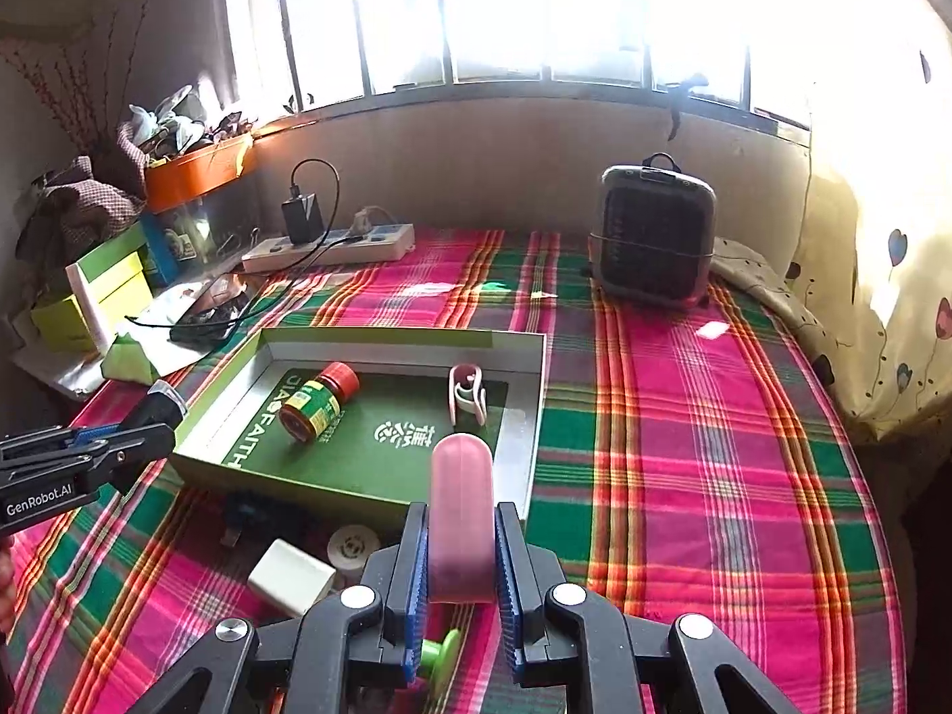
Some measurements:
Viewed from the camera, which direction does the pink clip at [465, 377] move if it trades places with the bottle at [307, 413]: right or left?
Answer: left
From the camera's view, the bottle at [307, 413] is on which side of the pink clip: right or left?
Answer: left
